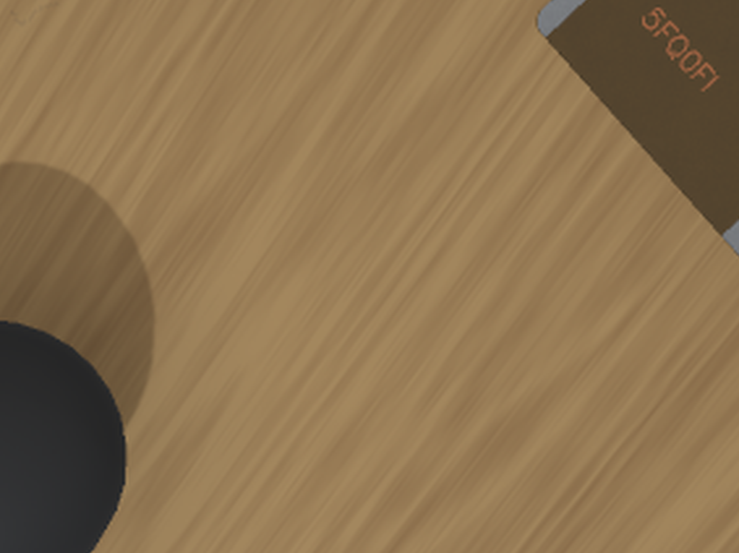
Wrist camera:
Let me know the depth of the surface at 309,196.
Answer: That's 20.1cm.
Report the depth value at the surface at 552,416.
Answer: It's 21.1cm away.
The surface at 536,147 is how far from the camera?
Answer: That's 20.2cm.
How far is the surface at 131,121 from where the picture was taken?
Answer: Maybe 19.7cm.
How distant is the surface at 309,196 from the surface at 131,121?
Answer: Straight line: 4.2cm.
